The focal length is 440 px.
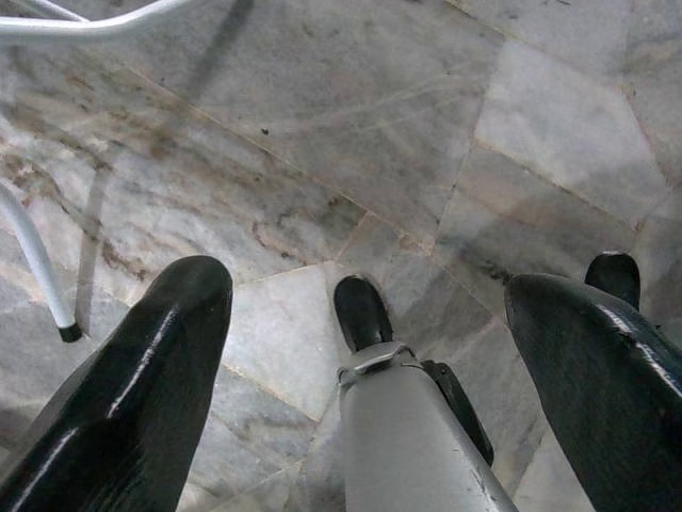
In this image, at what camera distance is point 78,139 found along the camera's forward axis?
2.106 feet

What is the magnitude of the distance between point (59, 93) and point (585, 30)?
78.2cm

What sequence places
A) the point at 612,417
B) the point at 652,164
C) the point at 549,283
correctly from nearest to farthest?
the point at 612,417
the point at 549,283
the point at 652,164

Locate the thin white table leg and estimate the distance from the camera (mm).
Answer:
(37, 261), 576 mm

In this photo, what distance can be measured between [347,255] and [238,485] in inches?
15.54

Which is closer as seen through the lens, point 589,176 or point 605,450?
point 605,450

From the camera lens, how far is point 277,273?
2.102 ft

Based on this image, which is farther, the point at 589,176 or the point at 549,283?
the point at 589,176

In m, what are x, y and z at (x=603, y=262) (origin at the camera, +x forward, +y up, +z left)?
(0.609, -0.012, -0.373)

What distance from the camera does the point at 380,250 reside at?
0.636 m

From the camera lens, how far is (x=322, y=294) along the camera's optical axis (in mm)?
640

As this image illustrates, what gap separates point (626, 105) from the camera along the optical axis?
0.616 metres

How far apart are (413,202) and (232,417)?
42.6cm

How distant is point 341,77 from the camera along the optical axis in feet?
2.054

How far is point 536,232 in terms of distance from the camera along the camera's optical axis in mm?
627

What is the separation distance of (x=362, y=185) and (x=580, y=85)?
0.347m

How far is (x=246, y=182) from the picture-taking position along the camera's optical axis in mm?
636

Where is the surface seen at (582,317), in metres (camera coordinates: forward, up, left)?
(0.075, -0.011, -0.042)
